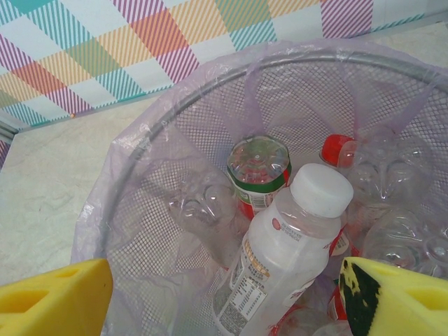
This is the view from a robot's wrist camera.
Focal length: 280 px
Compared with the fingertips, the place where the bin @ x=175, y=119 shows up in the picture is higher.
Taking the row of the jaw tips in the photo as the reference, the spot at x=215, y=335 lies below it.
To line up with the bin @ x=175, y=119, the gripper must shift left.
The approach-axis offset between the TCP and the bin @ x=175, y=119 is 0.146m.
